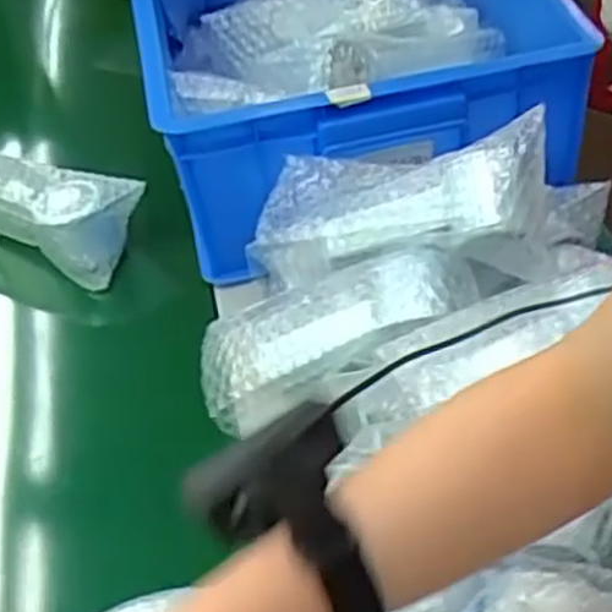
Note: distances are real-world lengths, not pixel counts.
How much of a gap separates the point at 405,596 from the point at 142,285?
52.8cm

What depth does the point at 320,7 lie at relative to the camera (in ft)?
2.686

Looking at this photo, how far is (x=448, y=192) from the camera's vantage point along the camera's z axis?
0.580m

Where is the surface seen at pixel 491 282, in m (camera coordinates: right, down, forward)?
(0.135, -0.017, 0.637)

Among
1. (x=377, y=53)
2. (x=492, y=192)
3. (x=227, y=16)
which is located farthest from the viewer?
(x=227, y=16)

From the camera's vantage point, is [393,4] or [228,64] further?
[228,64]

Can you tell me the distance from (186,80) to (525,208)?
28.9 centimetres

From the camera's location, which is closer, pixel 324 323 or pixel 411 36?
pixel 324 323

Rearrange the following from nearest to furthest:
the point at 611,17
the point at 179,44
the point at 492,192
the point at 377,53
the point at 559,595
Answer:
the point at 559,595
the point at 492,192
the point at 377,53
the point at 179,44
the point at 611,17

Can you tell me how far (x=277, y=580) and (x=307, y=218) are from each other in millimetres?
354

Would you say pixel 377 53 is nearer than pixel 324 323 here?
No

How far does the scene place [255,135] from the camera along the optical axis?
2.170 feet

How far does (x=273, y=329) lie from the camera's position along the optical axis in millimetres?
627

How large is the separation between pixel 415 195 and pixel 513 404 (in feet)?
0.932

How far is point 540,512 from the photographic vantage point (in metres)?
0.348

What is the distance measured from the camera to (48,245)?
2.574ft

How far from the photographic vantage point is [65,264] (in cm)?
79.1

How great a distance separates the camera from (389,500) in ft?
1.129

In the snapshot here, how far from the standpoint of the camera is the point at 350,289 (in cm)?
61.2

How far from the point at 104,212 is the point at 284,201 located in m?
0.195

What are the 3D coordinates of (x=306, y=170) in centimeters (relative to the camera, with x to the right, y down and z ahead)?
(0.2, -9.9, 66.2)

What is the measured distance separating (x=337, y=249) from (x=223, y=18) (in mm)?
334

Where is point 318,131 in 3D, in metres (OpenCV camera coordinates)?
(0.011, -0.128, 0.661)
